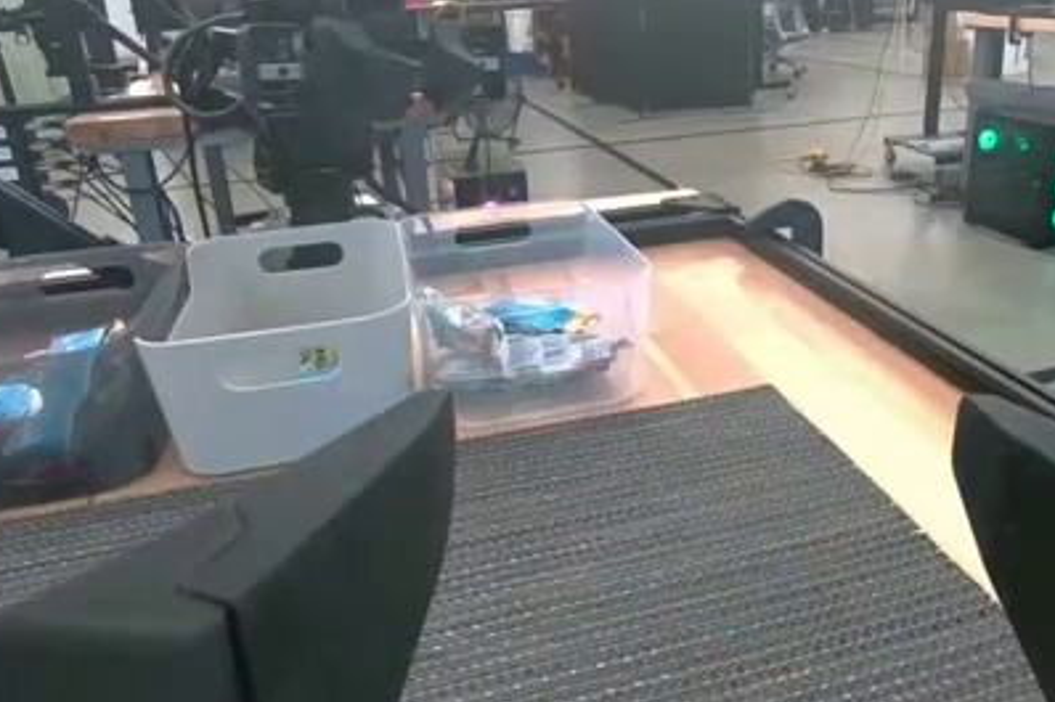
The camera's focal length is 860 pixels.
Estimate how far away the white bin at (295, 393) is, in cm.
41.1
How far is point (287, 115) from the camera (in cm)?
52.9
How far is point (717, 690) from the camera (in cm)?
29.8
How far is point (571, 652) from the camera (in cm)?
32.0
